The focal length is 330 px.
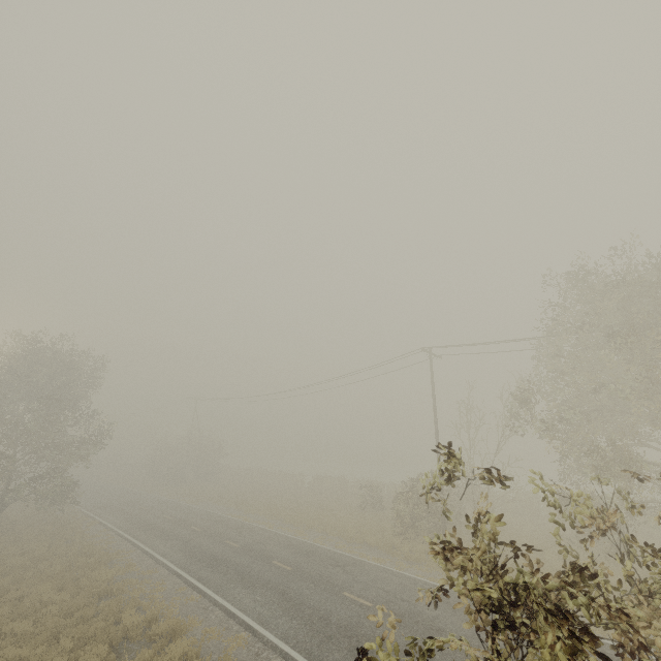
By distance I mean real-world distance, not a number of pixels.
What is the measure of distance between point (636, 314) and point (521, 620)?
15695mm

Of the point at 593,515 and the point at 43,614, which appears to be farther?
the point at 43,614

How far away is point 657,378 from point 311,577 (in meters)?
16.5

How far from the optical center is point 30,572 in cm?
1631

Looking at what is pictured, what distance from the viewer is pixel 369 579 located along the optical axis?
48.0ft

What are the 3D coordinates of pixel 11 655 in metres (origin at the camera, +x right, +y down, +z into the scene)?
(-9.53, 9.71, 9.88)

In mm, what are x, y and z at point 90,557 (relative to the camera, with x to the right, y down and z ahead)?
(-13453, 12701, 18516)

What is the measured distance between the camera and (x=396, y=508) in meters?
20.4

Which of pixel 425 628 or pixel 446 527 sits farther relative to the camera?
pixel 446 527

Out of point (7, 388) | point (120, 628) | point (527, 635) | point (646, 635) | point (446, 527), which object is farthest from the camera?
point (7, 388)

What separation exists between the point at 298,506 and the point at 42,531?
62.7 feet

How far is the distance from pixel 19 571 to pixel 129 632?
10.2 meters

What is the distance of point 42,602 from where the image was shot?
504 inches

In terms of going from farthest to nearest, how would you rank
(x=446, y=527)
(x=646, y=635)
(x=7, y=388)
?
1. (x=7, y=388)
2. (x=446, y=527)
3. (x=646, y=635)

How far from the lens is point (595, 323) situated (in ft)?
48.4

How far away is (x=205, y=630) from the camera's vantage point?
11.4 metres

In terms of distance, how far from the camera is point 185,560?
688 inches

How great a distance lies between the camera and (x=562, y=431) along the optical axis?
14883 millimetres

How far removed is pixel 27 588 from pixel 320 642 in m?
13.4

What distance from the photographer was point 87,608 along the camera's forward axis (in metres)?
12.1

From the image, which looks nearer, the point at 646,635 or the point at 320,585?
the point at 646,635
